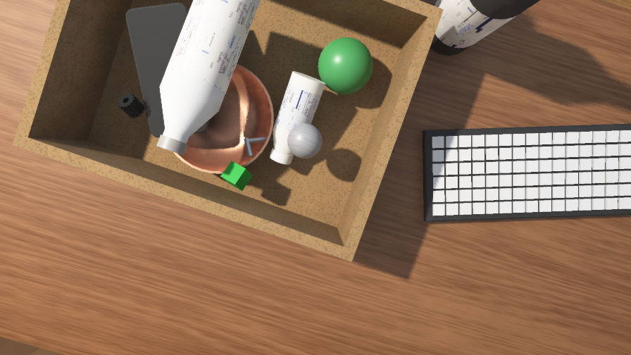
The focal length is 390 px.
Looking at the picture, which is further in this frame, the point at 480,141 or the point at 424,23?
the point at 480,141

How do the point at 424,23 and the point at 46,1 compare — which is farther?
the point at 46,1

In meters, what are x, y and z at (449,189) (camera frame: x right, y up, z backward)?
(0.190, -0.017, -0.550)

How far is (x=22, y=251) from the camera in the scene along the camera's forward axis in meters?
0.558

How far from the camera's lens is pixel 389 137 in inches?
17.24

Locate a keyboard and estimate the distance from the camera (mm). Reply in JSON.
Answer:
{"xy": [527, 172], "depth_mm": 550}

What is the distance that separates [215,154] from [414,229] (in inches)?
11.95

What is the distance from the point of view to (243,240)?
0.563 metres

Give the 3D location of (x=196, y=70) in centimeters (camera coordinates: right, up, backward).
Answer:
(-12.2, 11.0, -40.0)

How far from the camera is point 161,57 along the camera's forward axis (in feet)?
1.560

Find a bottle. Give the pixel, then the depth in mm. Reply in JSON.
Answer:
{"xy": [295, 112], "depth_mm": 482}

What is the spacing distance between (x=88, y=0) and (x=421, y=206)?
497 millimetres

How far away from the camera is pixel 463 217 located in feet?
1.814

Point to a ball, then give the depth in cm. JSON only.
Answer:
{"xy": [304, 141], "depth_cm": 45.6}

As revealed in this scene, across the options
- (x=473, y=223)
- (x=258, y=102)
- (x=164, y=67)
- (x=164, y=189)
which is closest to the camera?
(x=164, y=189)

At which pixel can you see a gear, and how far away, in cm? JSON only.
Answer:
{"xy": [131, 105], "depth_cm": 46.9}

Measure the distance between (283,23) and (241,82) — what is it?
0.338 ft

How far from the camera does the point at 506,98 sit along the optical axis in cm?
55.7

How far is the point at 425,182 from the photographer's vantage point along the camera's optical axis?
0.550 meters

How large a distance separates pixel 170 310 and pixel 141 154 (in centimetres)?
23.0

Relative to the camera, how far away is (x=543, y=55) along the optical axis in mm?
554
